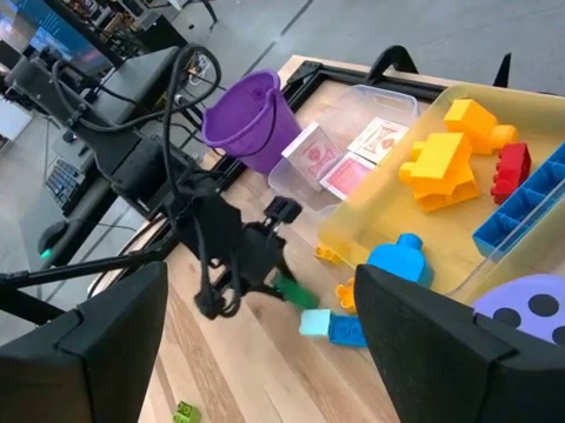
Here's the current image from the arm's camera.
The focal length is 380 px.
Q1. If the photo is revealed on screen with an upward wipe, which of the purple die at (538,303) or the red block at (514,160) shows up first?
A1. the purple die

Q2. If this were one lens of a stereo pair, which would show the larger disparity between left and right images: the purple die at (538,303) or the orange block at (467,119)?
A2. the purple die

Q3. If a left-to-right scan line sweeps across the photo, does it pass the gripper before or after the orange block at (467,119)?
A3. before

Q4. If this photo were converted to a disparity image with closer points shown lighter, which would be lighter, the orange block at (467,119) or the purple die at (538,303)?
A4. the purple die

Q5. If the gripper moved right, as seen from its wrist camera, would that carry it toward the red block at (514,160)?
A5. yes

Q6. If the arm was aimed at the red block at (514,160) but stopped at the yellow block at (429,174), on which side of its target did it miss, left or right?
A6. left

